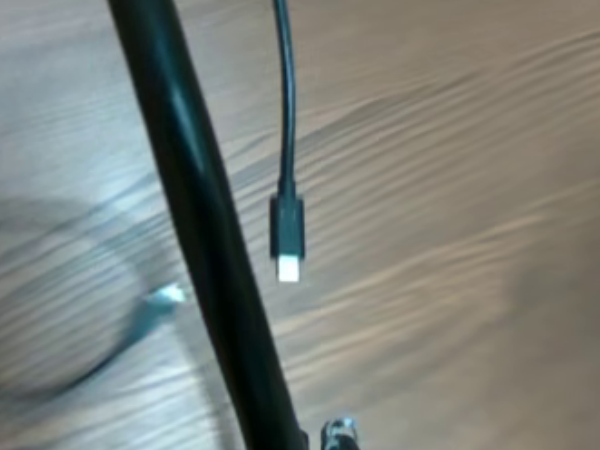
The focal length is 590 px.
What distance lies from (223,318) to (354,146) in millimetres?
372

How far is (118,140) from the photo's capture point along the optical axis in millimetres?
370

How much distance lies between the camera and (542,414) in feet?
1.573

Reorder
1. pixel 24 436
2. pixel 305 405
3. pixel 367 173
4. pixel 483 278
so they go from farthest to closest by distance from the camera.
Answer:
pixel 483 278, pixel 367 173, pixel 305 405, pixel 24 436

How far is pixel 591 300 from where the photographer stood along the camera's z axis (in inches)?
19.89

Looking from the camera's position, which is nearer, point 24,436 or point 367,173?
point 24,436

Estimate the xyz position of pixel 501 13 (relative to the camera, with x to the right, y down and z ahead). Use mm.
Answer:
(166, -174, 485)

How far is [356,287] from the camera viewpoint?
42.3 cm

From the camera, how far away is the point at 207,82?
15.46 inches

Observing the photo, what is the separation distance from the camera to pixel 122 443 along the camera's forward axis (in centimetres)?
35.9

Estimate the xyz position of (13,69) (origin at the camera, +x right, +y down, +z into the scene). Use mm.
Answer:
(-166, -90, 351)

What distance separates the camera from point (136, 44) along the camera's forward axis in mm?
64

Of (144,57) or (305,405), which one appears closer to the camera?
(144,57)

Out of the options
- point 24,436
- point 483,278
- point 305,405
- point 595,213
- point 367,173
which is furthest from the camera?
point 595,213

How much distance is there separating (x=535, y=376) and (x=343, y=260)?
202 mm

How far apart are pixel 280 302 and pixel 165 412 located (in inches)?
4.01

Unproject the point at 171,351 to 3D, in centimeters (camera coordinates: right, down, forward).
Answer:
(-8.1, 8.0, 37.3)

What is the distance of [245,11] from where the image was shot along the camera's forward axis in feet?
1.330

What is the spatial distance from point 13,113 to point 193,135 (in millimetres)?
330

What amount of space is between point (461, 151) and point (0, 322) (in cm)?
34.2

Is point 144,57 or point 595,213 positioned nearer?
point 144,57

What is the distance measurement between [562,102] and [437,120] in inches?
5.22

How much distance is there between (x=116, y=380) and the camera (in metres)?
0.360
